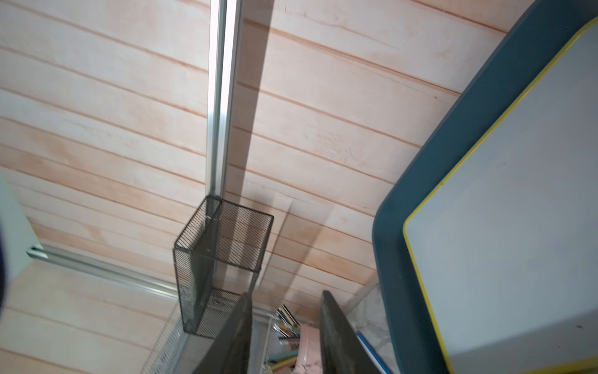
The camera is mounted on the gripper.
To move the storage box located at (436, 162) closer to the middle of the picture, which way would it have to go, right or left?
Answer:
left
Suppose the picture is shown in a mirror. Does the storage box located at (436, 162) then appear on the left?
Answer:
yes
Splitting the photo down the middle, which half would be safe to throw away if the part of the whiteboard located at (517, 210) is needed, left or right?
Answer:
left
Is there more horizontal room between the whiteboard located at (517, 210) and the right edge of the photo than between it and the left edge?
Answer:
no
